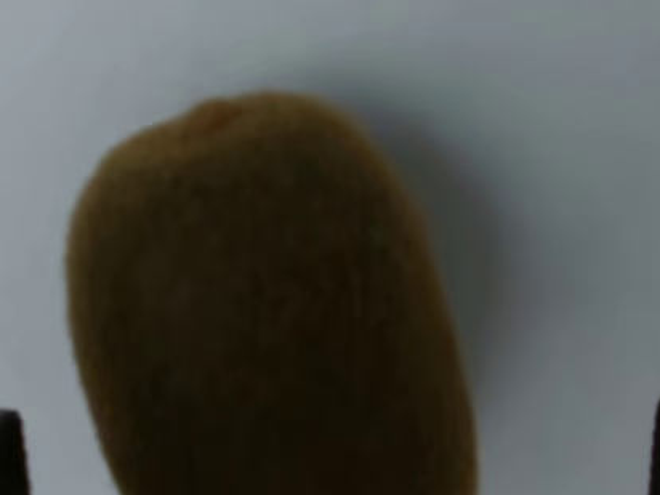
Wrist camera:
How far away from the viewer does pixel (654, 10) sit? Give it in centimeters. 15.7 centimeters
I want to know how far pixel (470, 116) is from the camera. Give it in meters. 0.164 meters
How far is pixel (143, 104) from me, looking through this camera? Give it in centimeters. 16.7 centimeters
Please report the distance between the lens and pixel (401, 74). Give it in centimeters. 16.2 centimeters
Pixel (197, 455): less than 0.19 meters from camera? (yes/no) yes
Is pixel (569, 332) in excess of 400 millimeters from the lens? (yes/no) no
